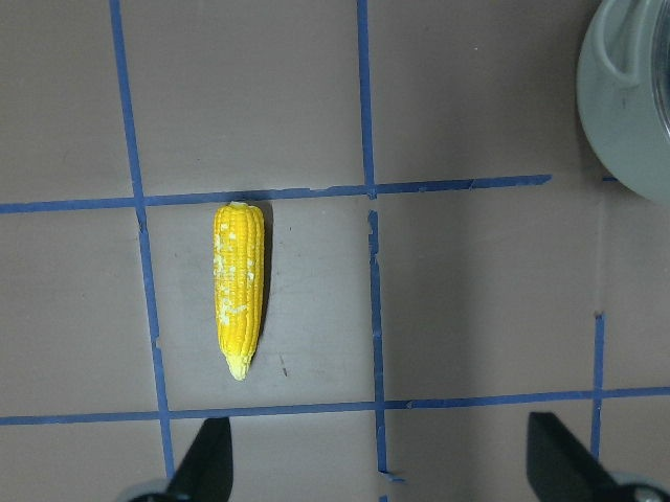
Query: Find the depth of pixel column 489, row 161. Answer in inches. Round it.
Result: It's roughly 19 inches from the lens.
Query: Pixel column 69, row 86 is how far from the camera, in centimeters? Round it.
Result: Depth: 48 centimeters.
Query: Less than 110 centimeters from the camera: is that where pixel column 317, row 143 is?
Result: yes
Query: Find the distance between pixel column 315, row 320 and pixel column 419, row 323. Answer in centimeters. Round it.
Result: Around 11 centimeters, point to point.
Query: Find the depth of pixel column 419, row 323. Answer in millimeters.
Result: Depth: 517 millimeters.
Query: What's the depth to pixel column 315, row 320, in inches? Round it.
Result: It's about 20 inches away.
